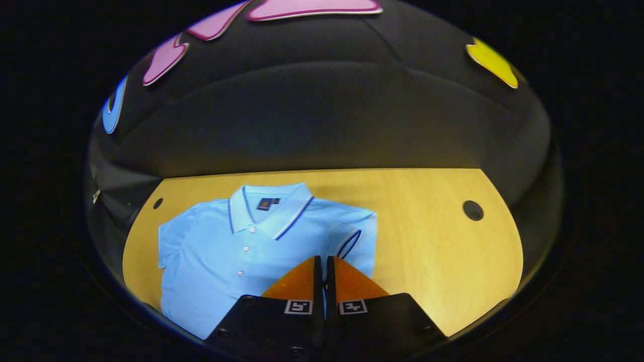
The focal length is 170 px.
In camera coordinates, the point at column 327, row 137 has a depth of 250 mm.
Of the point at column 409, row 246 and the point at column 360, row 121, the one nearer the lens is the point at column 409, row 246.
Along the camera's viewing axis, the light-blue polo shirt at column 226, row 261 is 189 mm out.
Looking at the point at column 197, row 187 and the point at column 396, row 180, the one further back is the point at column 197, row 187.
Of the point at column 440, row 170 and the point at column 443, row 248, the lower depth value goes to the point at column 443, row 248.
